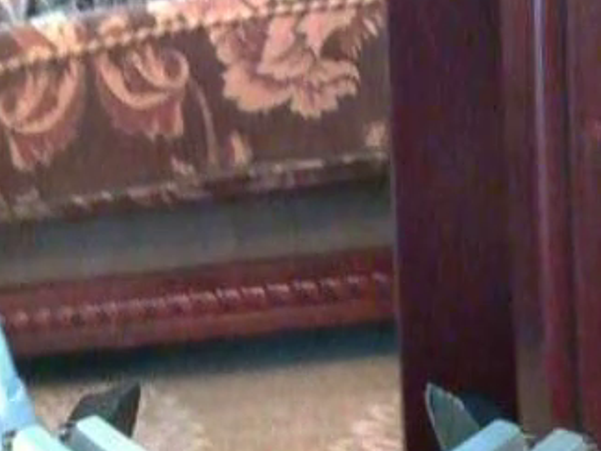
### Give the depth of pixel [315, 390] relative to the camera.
952 mm

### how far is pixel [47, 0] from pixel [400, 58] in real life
1135 mm

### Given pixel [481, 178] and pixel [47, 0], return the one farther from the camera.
Pixel [47, 0]

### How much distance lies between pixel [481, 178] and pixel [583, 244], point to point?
366 mm

